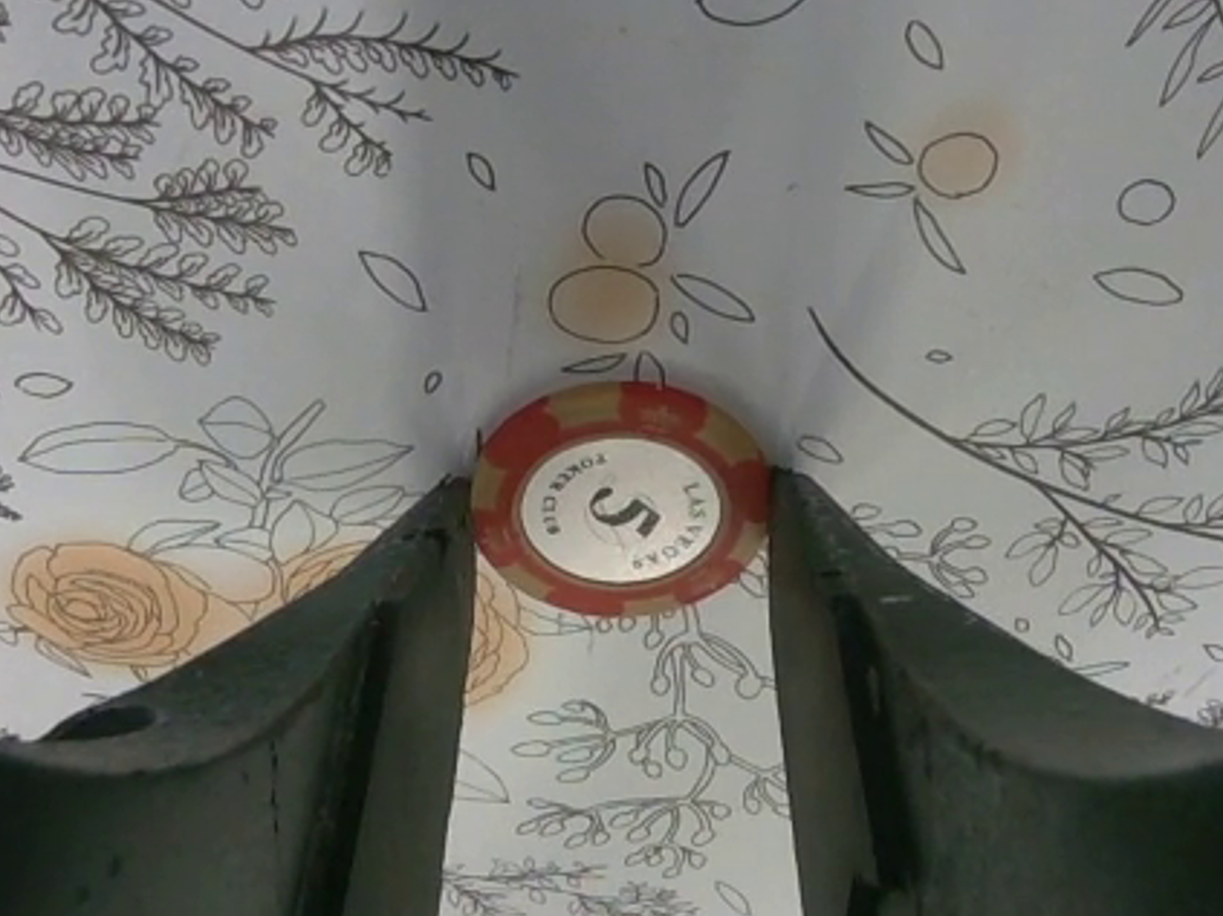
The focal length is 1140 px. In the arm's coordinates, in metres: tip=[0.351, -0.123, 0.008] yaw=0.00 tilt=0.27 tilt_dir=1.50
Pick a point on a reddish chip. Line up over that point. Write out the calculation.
Reddish chip: at (620, 501)
Where the gripper would land: (620, 510)
Error right in the picture ~ 0.000 m
Error up in the picture ~ 0.005 m
Picture right, in the arm's axes = (cos(yaw), sin(yaw)) = (cos(0.00), sin(0.00)) = (1.000, 0.000)
Picture up, in the arm's axes = (-sin(yaw), cos(yaw)) = (0.000, 1.000)
Move = error right * picture right + error up * picture up = 0.000 * (1.000, 0.000) + 0.005 * (0.000, 1.000) = (0.000, 0.005) m
Target = tip + move = (0.351, -0.123) + (0.000, 0.005) = (0.351, -0.118) m
Distance to move = sqrt(0.000**2 + 0.005**2) = 0.005 m
Lined up already (within 0.02 m)? 0.005 < 0.02, so yes
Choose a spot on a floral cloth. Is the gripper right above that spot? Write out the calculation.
Floral cloth: at (1085, 102)
Where the gripper would land: (620, 510)
Error right in the picture ~ 0.049 m
Error up in the picture ~ 0.056 m
Picture right, in the arm's axes = (cos(yaw), sin(yaw)) = (cos(0.00), sin(0.00)) = (1.000, 0.000)
Picture up, in the arm's axes = (-sin(yaw), cos(yaw)) = (0.000, 1.000)
Move = error right * picture right + error up * picture up = 0.049 * (1.000, 0.000) + 0.056 * (0.000, 1.000) = (0.049, 0.056) m
Target = tip + move = (0.351, -0.123) + (0.049, 0.056) = (0.400, -0.067) m
Distance to move = sqrt(0.049**2 + 0.056**2) = 0.074 m
Lined up (within 0.02 m)? 0.074 >= 0.02, so no
